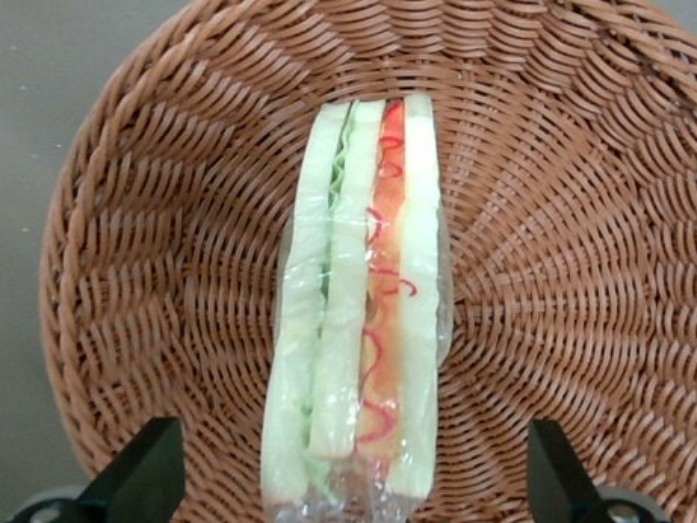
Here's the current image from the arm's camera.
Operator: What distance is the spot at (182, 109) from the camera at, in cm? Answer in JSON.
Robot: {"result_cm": 23.1}
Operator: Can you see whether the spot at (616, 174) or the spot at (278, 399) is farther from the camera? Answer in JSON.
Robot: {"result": "spot at (616, 174)"}
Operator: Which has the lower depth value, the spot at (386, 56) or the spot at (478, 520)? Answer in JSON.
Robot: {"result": "spot at (386, 56)"}
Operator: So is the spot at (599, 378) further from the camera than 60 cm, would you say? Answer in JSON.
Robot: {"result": false}
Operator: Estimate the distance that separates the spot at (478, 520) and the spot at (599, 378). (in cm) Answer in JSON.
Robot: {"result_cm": 9.1}
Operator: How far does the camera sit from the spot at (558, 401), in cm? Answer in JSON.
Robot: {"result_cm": 26.4}
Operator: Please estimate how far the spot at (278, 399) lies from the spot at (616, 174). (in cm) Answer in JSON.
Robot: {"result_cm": 17.3}
